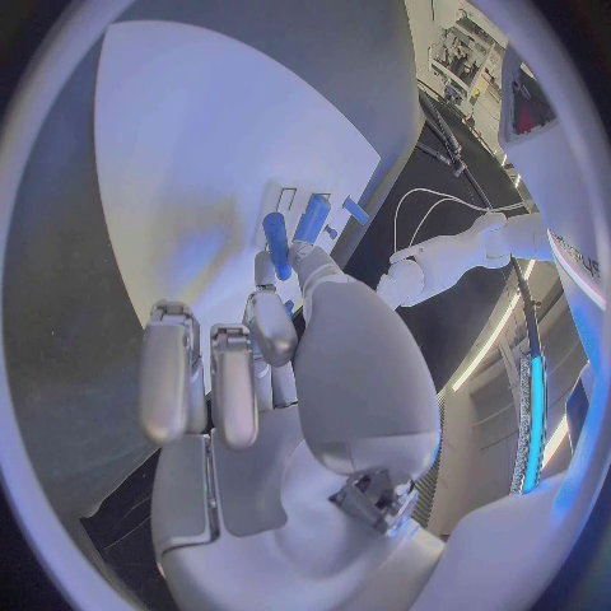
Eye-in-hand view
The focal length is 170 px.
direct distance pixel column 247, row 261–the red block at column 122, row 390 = No red block in view
